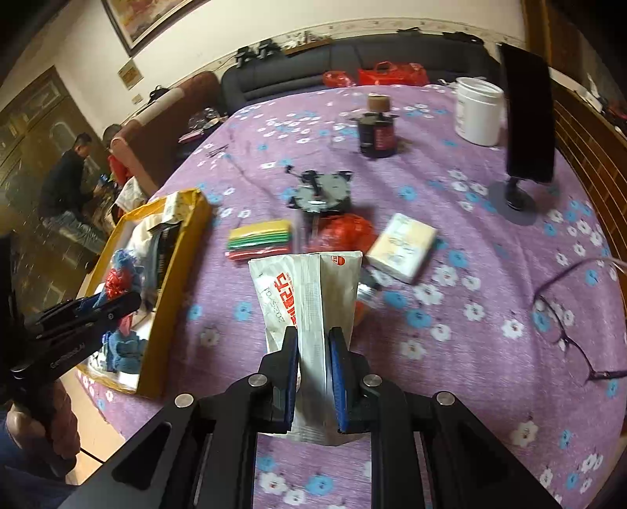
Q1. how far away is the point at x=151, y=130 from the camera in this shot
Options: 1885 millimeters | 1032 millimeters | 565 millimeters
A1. 1032 millimeters

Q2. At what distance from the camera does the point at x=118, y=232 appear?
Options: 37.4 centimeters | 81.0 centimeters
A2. 37.4 centimeters

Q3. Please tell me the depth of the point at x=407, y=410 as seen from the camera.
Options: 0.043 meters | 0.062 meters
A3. 0.062 meters

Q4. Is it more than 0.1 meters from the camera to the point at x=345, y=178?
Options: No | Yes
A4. Yes

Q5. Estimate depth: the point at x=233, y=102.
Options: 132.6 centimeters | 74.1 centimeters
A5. 132.6 centimeters

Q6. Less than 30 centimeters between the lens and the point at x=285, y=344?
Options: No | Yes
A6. Yes

